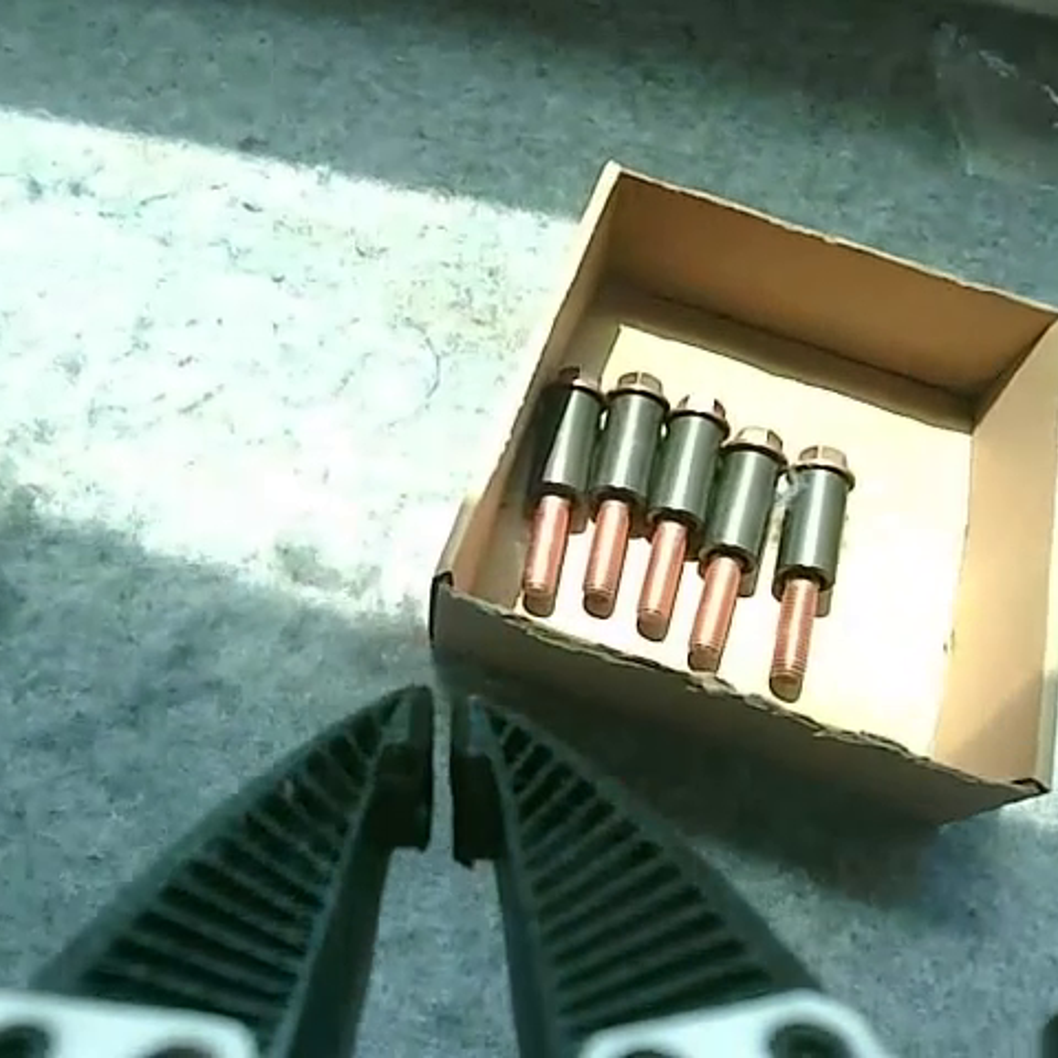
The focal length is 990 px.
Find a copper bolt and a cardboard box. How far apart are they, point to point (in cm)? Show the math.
Copper bolt: at (721, 571), depth ≈ 29.8 cm
Cardboard box: at (825, 340), depth ≈ 34.4 cm
Offset in the image plane ≈ 9.0 cm
Depth offset = 34.4 - 29.8 = 4.6 cm
Distance = √(offset in the image plane² + depth offset²) = √(9.0² + 4.6²) = 10.1 cm
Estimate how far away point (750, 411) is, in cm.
33.2
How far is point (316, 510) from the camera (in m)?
0.300
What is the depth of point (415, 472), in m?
0.310
